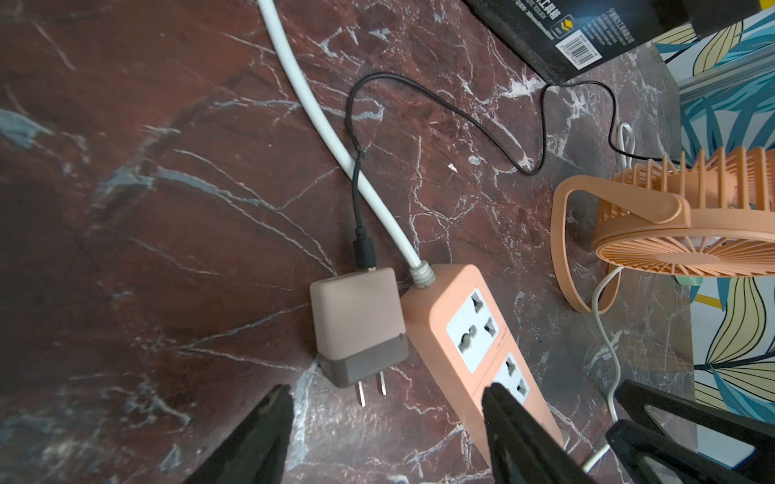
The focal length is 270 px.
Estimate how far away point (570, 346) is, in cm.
27.4
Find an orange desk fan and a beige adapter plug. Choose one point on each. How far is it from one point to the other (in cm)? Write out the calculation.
Orange desk fan: pixel (684, 220), depth ≈ 19.3 cm
Beige adapter plug: pixel (356, 305), depth ≈ 12.7 cm
Offset in the image plane ≈ 23.1 cm
Depth offset = 19.3 - 12.7 = 6.6 cm
Distance = √(offset in the image plane² + depth offset²) = √(23.1² + 6.6²) = 24.0 cm
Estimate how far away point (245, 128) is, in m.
0.130
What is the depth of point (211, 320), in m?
0.117
